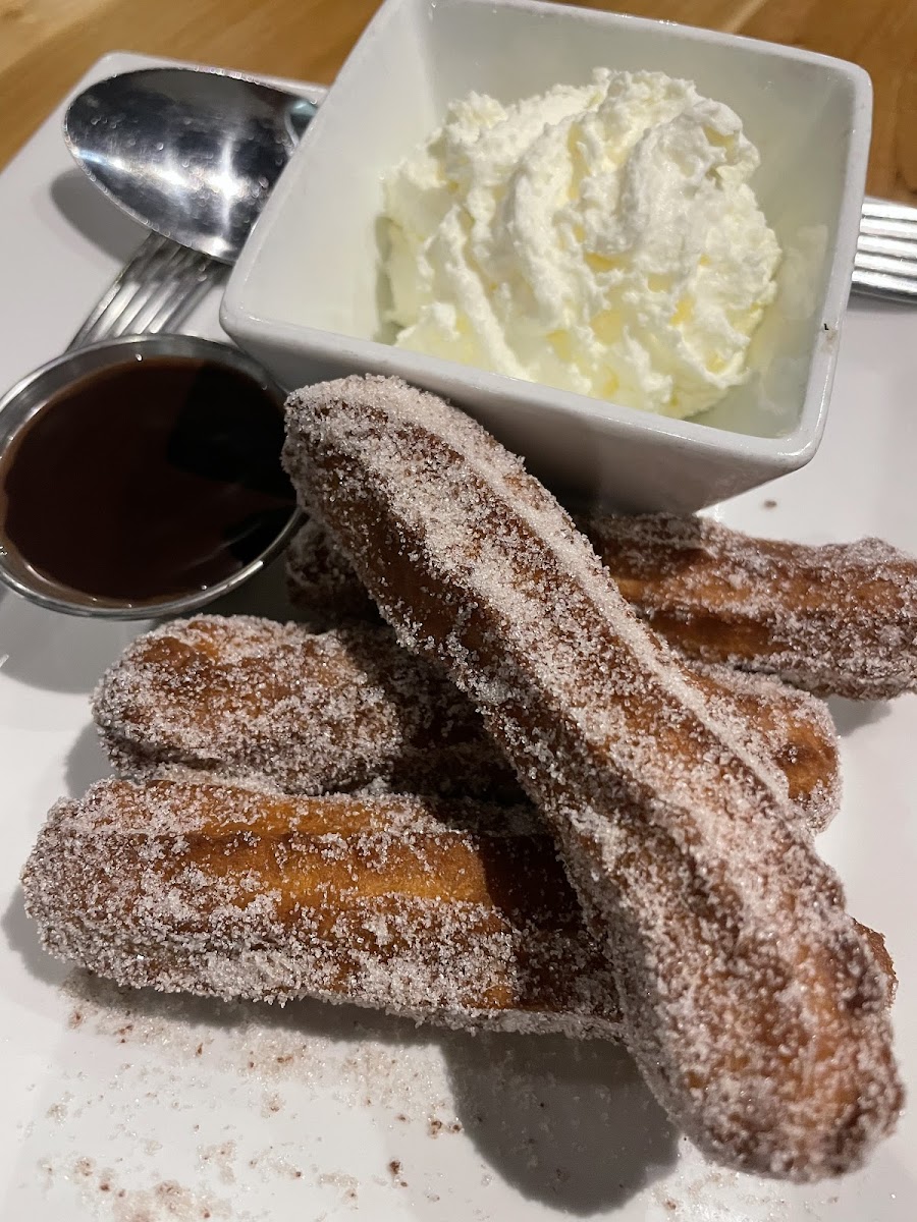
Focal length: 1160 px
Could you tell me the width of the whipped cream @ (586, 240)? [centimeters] 6.2 centimeters
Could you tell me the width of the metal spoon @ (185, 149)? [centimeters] 3.7 centimeters
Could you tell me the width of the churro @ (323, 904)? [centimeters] 2.8 centimeters
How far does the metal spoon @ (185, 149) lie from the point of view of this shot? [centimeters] 25.0 centimeters
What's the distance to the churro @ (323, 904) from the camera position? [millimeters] 159 millimeters
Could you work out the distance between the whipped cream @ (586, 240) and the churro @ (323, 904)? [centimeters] 10.7 centimeters
